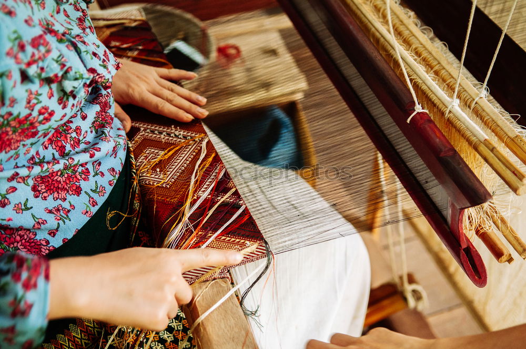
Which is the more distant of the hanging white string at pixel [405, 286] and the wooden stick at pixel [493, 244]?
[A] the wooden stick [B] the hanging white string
B

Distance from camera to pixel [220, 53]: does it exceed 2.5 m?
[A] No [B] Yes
A

